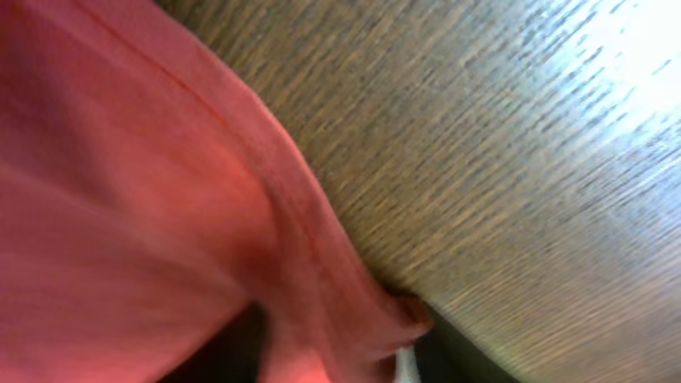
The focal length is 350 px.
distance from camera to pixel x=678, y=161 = 71 millimetres
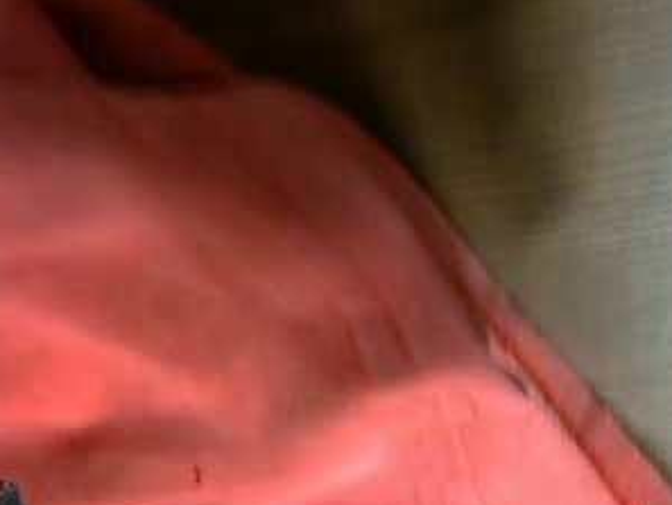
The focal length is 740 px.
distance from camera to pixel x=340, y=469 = 149 millimetres
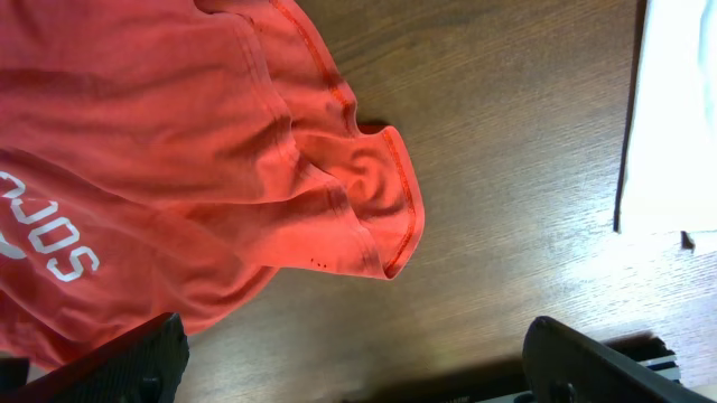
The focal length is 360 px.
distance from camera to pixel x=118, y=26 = 315 millimetres
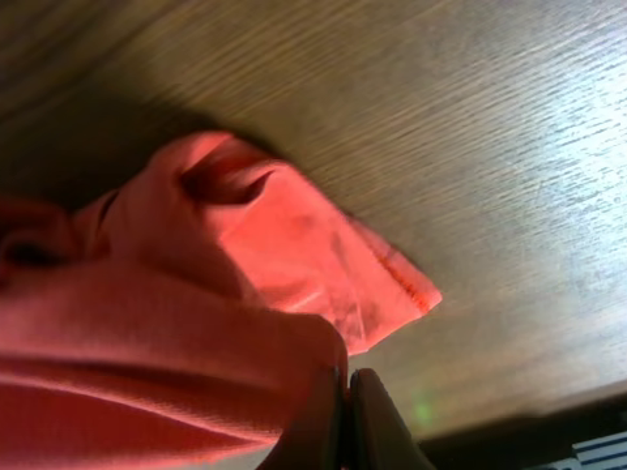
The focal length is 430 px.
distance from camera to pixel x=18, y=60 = 160 millimetres
